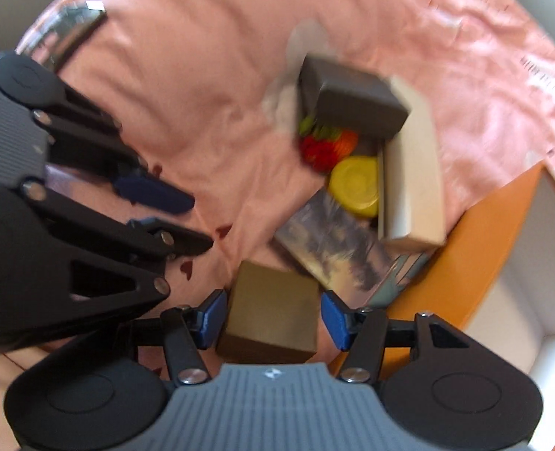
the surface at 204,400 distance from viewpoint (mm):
46
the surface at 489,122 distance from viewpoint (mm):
238
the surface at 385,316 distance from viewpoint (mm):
91
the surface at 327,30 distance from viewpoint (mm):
183
